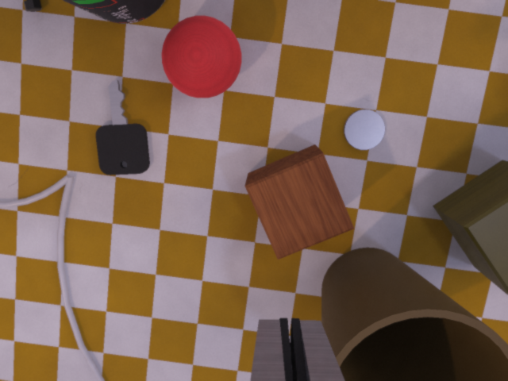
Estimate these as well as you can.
offset fingertips→the key, gripper frame, all three axes
Round it.
Left by 8 cm, up by 2 cm and forward by 14 cm.
With depth held fixed, what translation aligns the gripper with the ball? Round it.
Left by 4 cm and up by 6 cm.
What's the sideways correction so the jaws line up with the block @ 298,202? Round it.
Right by 1 cm.
The block @ 482,221 closer than 20 cm to the fingertips? Answer yes or no.
Yes.
